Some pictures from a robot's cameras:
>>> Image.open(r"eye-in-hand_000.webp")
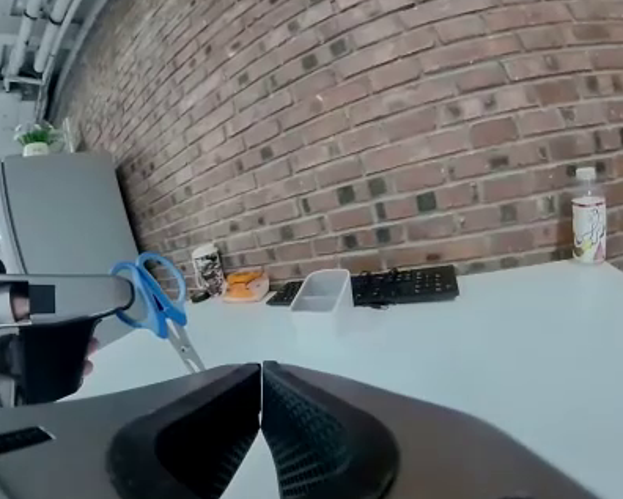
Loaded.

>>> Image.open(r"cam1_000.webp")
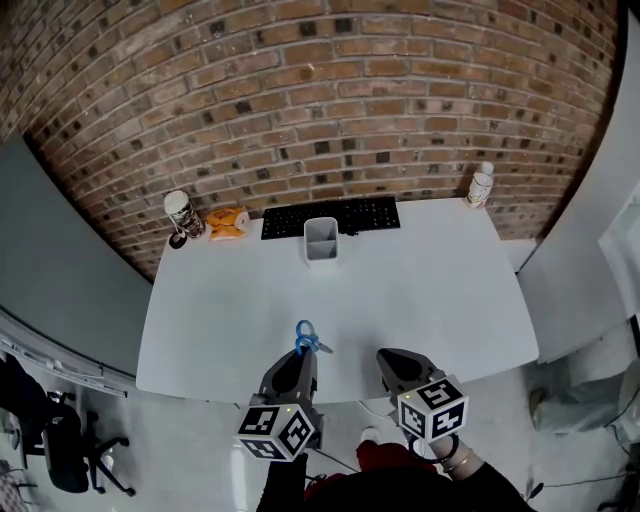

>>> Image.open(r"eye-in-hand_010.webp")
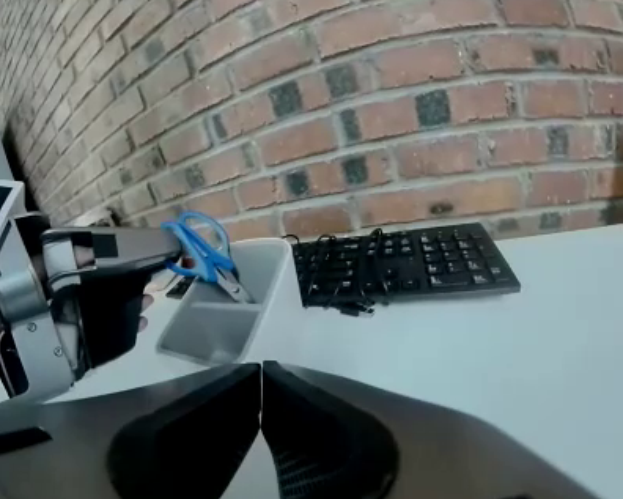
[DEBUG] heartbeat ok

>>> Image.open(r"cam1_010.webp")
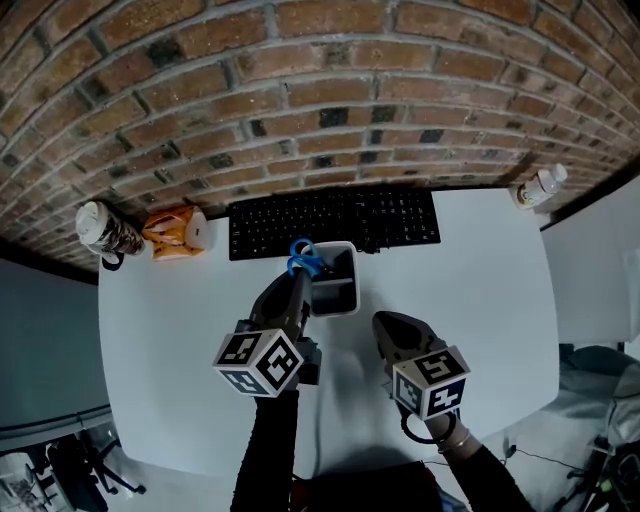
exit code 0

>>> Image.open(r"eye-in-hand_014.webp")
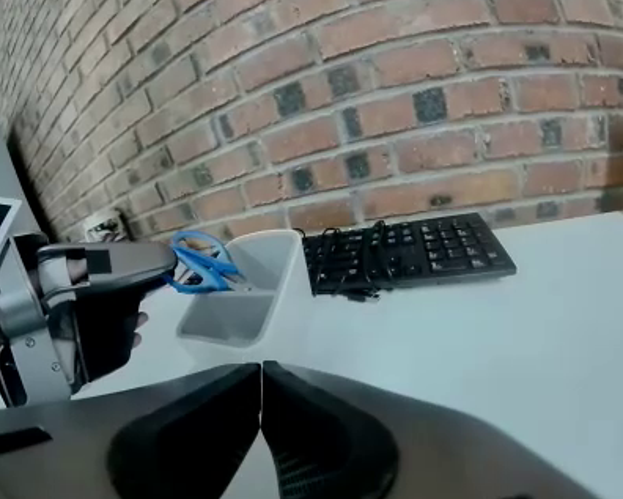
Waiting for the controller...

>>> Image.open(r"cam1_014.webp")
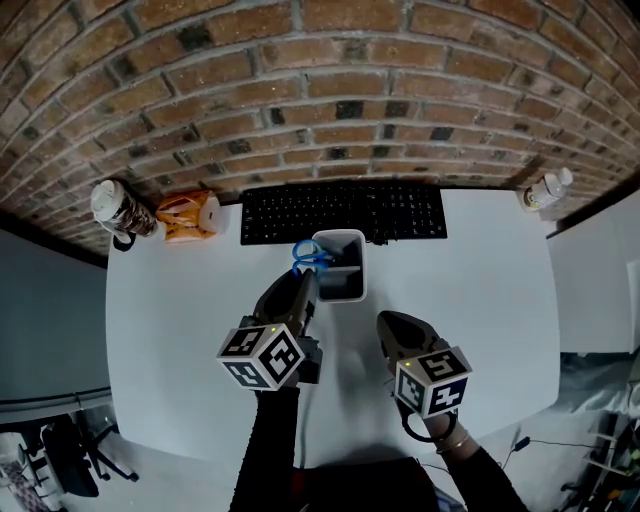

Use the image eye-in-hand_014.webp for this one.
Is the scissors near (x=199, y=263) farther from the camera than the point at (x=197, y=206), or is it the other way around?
point at (x=197, y=206)

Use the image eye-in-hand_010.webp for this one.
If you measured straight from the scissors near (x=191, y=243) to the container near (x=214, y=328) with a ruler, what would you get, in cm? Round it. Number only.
8

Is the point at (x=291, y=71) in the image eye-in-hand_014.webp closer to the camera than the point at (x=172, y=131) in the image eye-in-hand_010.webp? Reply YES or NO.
YES.

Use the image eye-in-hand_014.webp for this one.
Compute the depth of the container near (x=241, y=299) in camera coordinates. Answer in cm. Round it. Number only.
20

